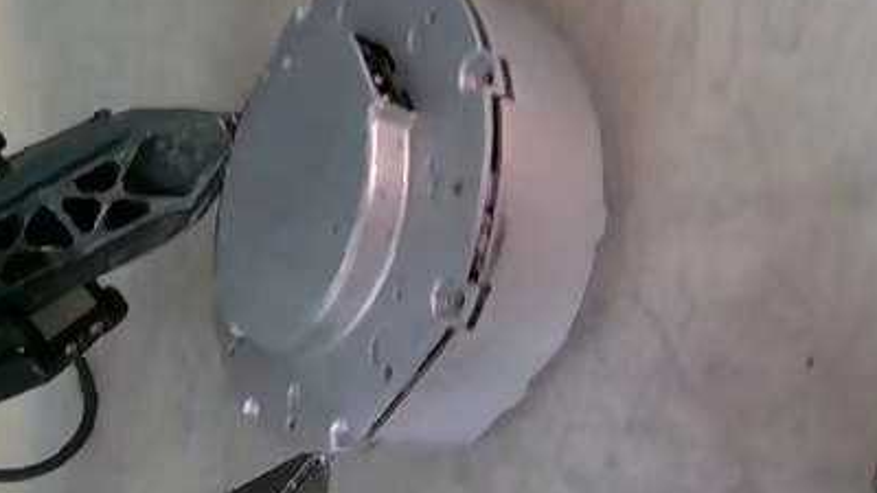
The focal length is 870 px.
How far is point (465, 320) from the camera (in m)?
0.121
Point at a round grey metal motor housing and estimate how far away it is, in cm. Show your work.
Location: (411, 215)
Endpoints: (298, 443), (510, 5)
Size in pixels = √((510 - 298)² + (443 - 5)²) = 487 px
True size ≈ 7.6 cm
Depth = focal length · true size / size in pixels = 870 · 7.6 / 487 = 13.6 cm
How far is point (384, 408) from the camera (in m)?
0.128
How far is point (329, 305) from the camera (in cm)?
13.2
